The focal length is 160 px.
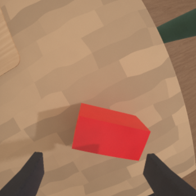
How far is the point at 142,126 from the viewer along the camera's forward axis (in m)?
0.135

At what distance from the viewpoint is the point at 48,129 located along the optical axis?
0.166 metres

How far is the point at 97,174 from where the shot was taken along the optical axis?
0.599ft

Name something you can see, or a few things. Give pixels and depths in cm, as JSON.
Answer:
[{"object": "block", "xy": [109, 133], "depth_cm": 12.4}]

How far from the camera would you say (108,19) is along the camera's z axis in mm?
149

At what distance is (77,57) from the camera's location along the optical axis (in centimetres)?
15.4

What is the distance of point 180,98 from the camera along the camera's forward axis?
6.71 inches

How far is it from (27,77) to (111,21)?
10.4 centimetres

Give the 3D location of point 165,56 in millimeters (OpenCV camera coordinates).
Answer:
(74, -46, 160)

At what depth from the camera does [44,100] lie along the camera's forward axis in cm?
16.0

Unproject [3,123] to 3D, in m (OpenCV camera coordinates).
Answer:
(-0.111, 0.029, 0.161)

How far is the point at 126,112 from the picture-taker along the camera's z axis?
169 mm
